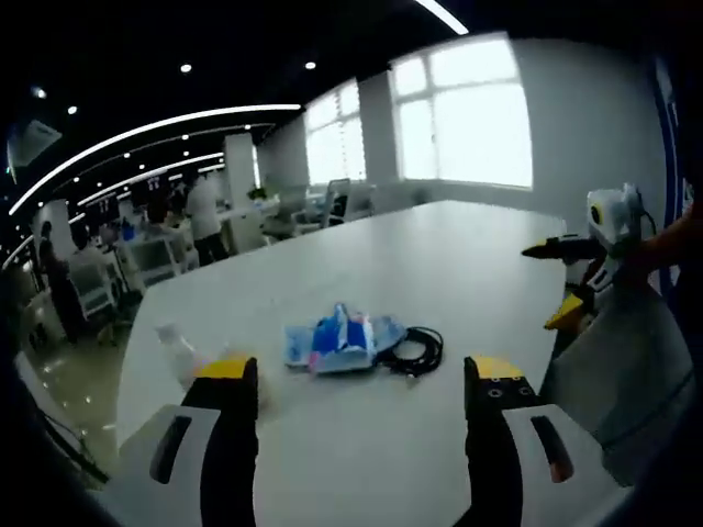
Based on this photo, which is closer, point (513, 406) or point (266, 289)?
point (513, 406)

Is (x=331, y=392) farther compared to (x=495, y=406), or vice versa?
(x=331, y=392)

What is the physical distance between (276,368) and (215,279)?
0.27 metres

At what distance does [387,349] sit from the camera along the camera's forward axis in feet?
0.68

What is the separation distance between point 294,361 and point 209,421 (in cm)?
16.6

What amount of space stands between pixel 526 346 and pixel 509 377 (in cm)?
12.0

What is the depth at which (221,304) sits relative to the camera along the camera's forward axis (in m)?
0.33

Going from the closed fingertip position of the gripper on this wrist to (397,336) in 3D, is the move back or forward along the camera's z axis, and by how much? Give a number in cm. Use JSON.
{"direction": "forward", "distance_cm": 8.8}

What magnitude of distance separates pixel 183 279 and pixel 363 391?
500 mm

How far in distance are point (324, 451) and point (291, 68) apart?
274.3 centimetres

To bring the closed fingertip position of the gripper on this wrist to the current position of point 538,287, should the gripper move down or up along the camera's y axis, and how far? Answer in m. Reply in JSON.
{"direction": "up", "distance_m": 0.025}

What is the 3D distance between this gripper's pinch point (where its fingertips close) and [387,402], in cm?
8.5

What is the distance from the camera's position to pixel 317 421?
0.17m

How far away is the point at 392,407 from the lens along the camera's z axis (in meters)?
0.17

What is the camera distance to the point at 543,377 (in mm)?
135

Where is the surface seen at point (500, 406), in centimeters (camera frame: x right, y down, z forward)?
(5.4, 5.6, 6.5)

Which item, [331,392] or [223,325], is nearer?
[331,392]

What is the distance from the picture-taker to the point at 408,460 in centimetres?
12.8

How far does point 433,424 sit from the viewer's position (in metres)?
0.14

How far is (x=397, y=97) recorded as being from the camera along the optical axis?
1.58m

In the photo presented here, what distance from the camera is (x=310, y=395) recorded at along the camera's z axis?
0.19m

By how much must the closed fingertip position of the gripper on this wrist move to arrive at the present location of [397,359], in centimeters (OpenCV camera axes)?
(3.6, 3.7, 7.2)

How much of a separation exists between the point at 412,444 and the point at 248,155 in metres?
2.90

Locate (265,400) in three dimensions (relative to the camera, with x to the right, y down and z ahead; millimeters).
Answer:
(-97, 141, 195)

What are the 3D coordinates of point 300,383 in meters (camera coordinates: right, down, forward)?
(-0.058, 0.118, 0.202)

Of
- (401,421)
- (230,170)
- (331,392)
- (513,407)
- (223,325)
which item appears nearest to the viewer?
(513,407)

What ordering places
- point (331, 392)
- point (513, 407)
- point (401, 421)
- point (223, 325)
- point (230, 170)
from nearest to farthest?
point (513, 407)
point (401, 421)
point (331, 392)
point (223, 325)
point (230, 170)
